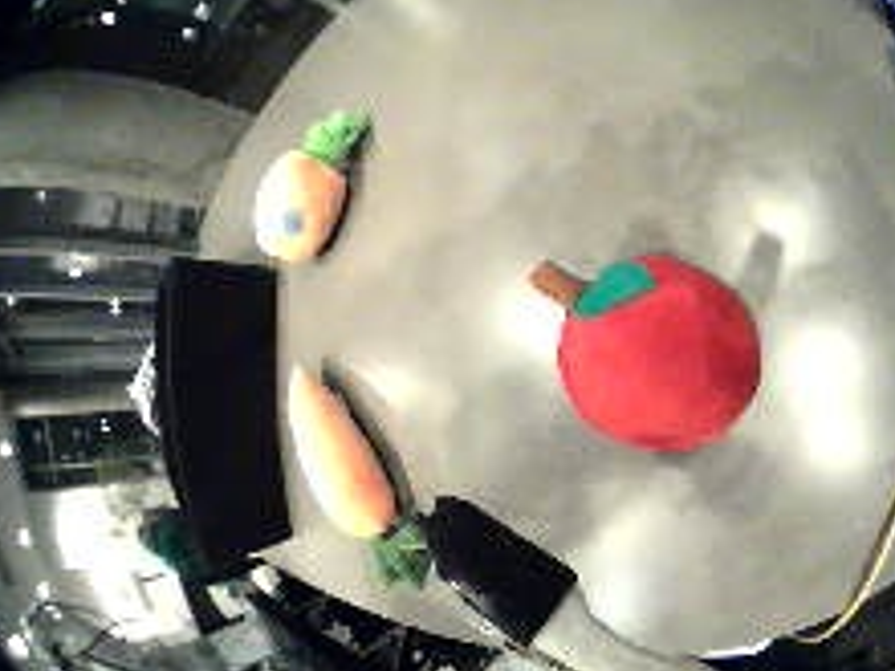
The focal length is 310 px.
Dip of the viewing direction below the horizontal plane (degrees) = 53
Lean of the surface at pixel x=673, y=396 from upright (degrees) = 63
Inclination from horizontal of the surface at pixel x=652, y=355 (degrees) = 5
